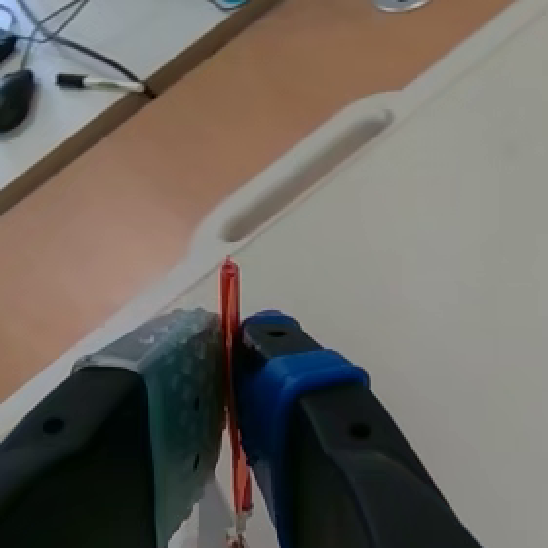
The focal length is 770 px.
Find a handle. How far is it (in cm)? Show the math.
Location: (338, 141)
Edge pixels: (192, 253), (392, 97)
Apparent span = √((392 - 192)² + (253 - 97)²) = 254 px
True span ≈ 12.8 cm
Distance from the camera = focal length × true span / apparent span = 770 × 12.8 / 254 = 38.8 cm
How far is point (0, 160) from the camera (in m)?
0.86
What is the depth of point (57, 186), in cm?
81.5
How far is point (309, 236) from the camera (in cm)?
35.1
